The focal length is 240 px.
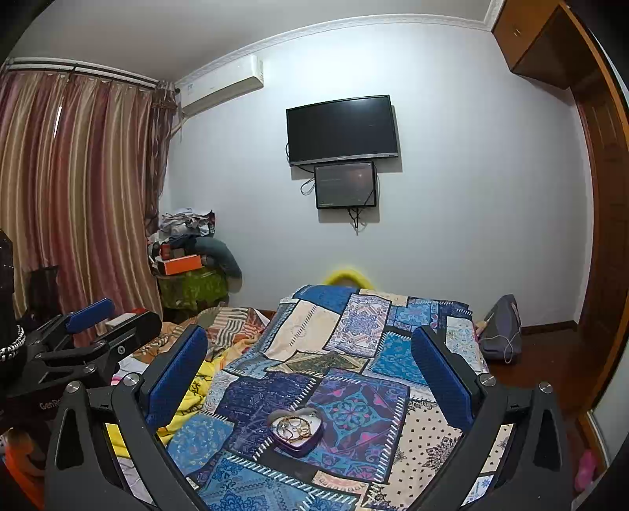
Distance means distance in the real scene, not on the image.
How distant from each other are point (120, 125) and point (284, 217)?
5.701ft

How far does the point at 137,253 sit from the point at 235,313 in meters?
1.11

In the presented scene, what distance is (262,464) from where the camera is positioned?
0.29 m

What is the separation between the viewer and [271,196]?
1.76m

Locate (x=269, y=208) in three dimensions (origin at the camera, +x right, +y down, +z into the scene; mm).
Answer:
(-282, -389, 1789)

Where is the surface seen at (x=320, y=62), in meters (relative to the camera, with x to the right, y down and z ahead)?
(0.104, -1.506, 1.398)

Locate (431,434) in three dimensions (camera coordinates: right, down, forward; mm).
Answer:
(231, 322, 316)

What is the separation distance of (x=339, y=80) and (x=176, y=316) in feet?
7.26

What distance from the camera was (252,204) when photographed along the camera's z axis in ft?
6.00

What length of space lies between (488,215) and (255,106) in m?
1.91

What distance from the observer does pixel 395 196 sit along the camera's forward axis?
1.46 m

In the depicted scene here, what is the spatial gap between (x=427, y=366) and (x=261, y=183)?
183.4cm

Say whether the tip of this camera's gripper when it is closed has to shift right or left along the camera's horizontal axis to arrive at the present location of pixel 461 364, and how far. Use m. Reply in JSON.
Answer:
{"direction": "right", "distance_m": 0.062}

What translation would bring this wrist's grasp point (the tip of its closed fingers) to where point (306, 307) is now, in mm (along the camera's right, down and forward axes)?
(-3, 144, 777)

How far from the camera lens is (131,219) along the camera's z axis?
1605 mm

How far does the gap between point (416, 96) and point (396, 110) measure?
19.0cm

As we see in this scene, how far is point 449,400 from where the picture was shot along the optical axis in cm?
7.1

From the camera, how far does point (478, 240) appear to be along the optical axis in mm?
1315

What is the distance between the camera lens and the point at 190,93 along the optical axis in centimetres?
169.0

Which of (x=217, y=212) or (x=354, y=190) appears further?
(x=217, y=212)

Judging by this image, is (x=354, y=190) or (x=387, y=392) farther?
(x=354, y=190)

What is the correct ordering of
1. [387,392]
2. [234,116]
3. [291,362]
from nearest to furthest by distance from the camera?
[387,392] < [291,362] < [234,116]

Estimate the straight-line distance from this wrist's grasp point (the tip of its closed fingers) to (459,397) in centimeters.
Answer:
8.5

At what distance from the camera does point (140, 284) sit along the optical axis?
1.62m

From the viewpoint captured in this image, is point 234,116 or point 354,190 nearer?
point 354,190

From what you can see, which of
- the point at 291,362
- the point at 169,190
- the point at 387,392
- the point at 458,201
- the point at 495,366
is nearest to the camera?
the point at 387,392

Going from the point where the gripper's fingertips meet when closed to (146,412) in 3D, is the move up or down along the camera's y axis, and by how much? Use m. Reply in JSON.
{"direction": "down", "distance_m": 0.019}
